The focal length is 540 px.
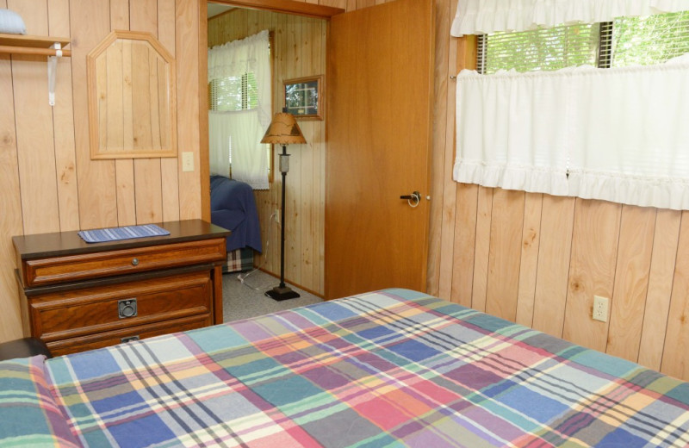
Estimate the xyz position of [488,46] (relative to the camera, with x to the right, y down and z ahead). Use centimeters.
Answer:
(82, -101, 310)

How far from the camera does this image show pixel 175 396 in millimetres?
1351

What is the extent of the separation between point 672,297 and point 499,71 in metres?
1.43

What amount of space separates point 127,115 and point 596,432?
2682 mm

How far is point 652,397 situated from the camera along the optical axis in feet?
4.48

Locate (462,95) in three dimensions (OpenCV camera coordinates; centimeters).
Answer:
(69, -75, 318)

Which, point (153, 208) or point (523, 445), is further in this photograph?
point (153, 208)

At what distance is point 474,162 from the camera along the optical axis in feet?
10.4

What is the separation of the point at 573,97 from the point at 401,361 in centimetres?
177

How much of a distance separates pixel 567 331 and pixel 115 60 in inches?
109

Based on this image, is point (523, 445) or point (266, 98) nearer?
point (523, 445)

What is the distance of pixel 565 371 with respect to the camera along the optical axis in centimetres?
151

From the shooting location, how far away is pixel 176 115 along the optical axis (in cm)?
312

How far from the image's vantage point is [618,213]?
256cm

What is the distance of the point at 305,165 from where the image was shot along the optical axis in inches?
177

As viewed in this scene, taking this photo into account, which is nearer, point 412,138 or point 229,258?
point 412,138

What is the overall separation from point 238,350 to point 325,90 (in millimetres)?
2740

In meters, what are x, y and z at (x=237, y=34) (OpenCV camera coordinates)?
(-1.06, -1.88, 5.38)

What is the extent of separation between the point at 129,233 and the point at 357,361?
1.65m

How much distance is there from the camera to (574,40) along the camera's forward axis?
8.82ft

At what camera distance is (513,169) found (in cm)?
294

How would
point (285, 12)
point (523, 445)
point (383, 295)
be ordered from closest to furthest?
1. point (523, 445)
2. point (383, 295)
3. point (285, 12)

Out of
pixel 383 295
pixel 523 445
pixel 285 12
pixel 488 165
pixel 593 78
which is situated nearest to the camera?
pixel 523 445
